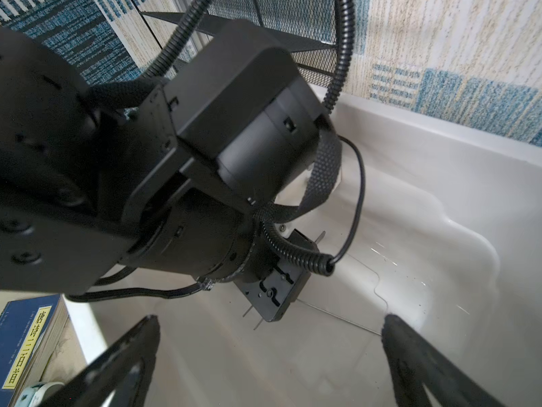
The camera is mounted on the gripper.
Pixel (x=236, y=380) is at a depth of 10.0 in.
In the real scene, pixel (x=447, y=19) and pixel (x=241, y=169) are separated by 11.8 in, point to point.
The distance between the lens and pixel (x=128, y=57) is 19.4 in.
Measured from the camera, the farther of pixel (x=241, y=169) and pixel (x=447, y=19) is pixel (x=447, y=19).
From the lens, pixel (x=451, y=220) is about 6.8 in away.
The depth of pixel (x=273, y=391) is 9.4 in.
